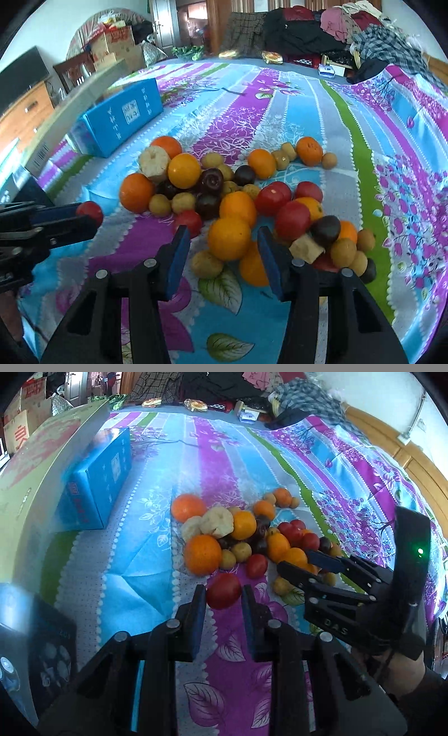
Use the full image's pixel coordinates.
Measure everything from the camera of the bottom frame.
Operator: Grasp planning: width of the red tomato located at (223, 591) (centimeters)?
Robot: 2.8
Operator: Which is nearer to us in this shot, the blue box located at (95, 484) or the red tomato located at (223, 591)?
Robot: red tomato
